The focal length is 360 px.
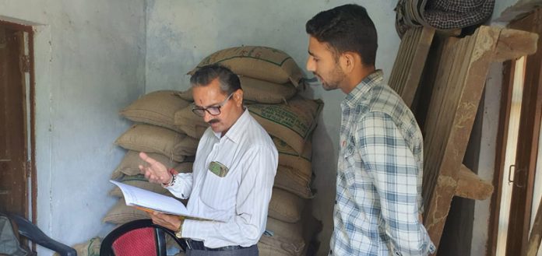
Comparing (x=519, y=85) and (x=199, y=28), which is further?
(x=199, y=28)

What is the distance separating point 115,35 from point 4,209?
1201mm

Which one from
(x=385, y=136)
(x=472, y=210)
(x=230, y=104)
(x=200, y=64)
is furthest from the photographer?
(x=200, y=64)

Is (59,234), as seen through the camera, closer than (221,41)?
Yes

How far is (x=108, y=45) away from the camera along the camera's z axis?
2.27 metres

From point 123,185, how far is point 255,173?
45 centimetres

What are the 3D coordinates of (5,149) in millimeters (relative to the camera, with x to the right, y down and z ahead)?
(-1339, 106, 1799)

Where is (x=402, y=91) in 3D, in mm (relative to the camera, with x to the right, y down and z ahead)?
(637, -178, 1730)

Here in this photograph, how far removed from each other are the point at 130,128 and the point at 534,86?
218 centimetres

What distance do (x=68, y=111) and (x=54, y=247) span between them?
74 cm

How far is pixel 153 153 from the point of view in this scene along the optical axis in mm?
2232

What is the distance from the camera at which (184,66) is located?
8.79 feet

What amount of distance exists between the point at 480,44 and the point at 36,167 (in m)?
2.09

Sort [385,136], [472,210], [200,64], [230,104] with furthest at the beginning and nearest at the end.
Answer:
[200,64]
[472,210]
[230,104]
[385,136]

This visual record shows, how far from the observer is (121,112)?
2232mm

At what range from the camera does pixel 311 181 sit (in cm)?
232

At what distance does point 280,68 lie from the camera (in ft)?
6.72

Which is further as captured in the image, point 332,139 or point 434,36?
point 332,139

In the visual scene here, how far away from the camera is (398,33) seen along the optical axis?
7.38ft

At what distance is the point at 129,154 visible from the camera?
227 cm

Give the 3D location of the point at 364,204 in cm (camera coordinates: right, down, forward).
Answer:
(25, 20, 95)

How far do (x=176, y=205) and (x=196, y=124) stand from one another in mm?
809

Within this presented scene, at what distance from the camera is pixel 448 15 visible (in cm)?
167
